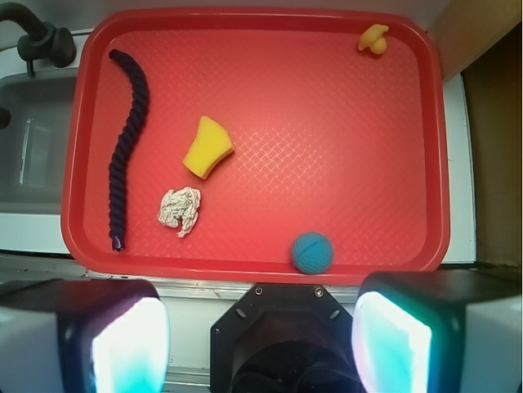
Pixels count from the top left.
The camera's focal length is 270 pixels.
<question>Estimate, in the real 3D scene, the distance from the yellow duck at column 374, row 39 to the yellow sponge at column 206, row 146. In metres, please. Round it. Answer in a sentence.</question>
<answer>Going straight from the yellow duck at column 374, row 39 to the yellow sponge at column 206, row 146 covers 0.25 metres.</answer>
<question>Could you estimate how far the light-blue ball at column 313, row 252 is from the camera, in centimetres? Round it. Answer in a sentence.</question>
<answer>From where the picture was taken, the light-blue ball at column 313, row 252 is about 29 centimetres away.</answer>
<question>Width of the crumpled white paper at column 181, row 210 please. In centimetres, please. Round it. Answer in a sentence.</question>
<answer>The crumpled white paper at column 181, row 210 measures 4 centimetres across.</answer>
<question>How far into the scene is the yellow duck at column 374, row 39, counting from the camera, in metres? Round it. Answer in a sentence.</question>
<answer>The z-distance from the camera to the yellow duck at column 374, row 39 is 0.32 metres.</answer>
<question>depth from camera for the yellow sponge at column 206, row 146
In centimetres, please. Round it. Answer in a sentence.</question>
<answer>From where the picture was taken, the yellow sponge at column 206, row 146 is about 30 centimetres away.</answer>
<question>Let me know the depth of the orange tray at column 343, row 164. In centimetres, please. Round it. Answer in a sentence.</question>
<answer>From the lens, the orange tray at column 343, row 164 is about 32 centimetres away.</answer>
